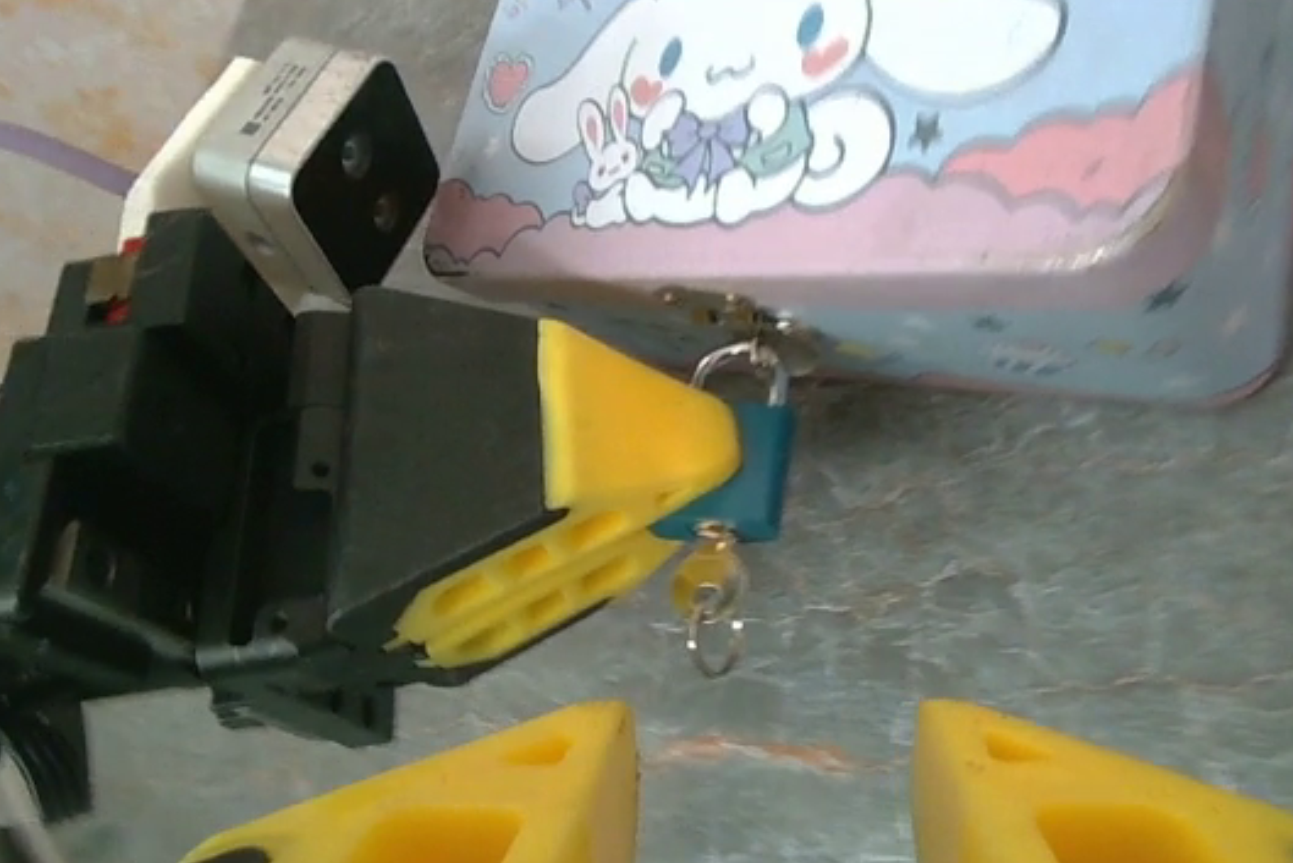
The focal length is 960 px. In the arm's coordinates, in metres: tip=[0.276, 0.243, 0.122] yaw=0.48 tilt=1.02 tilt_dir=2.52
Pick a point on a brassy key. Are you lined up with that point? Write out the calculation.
Brassy key: at (710, 590)
Where the gripper would land if lowered vertically: (1126, 766)
Offset right in the picture: about -0.059 m
Offset up in the picture: about 0.032 m
Picture right, in the arm's axes = (cos(yaw), sin(yaw)) = (cos(0.48), sin(0.48)) = (0.887, 0.462)
Picture up, in the arm's axes = (-sin(yaw), cos(yaw)) = (-0.462, 0.887)
Move = offset right * picture right + offset up * picture up = -0.059 * (0.887, 0.462) + 0.032 * (-0.462, 0.887) = (-0.067, 0.001) m
Goal = tip + move = (0.276, 0.243) + (-0.067, 0.001) = (0.209, 0.244) m
Length of the move = sqrt((-0.067)^2 + 0.001^2) = 0.067 m
Lined up (within 0.02 m)? 0.067 >= 0.02, so no
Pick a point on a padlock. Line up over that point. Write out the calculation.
Padlock: at (763, 468)
Where the gripper would land if lowered vertically: (1126, 766)
Offset right in the picture: about -0.046 m
Offset up in the picture: about 0.053 m
Picture right, in the arm's axes = (cos(yaw), sin(yaw)) = (cos(0.48), sin(0.48)) = (0.887, 0.462)
Picture up, in the arm's axes = (-sin(yaw), cos(yaw)) = (-0.462, 0.887)
Move = offset right * picture right + offset up * picture up = -0.046 * (0.887, 0.462) + 0.053 * (-0.462, 0.887) = (-0.065, 0.026) m
Goal = tip + move = (0.276, 0.243) + (-0.065, 0.026) = (0.211, 0.269) m
Length of the move = sqrt((-0.065)^2 + 0.026^2) = 0.070 m
Lined up to begin with (within 0.02 m)? 0.070 >= 0.02, so no
